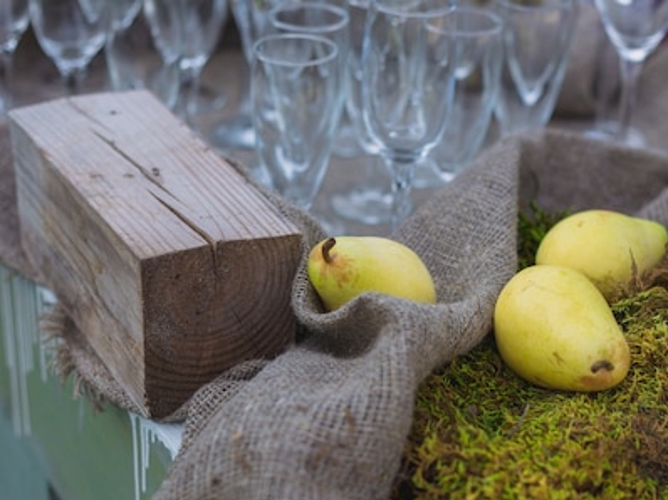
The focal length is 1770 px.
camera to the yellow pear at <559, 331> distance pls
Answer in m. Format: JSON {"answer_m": 0.959}
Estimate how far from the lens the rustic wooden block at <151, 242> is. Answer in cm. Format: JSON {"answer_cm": 96.0}
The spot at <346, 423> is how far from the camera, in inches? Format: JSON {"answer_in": 34.7}
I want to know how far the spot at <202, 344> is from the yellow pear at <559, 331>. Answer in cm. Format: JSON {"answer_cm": 20.0}
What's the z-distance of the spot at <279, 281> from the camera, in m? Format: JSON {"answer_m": 1.003}
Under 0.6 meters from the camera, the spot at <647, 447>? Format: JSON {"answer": false}
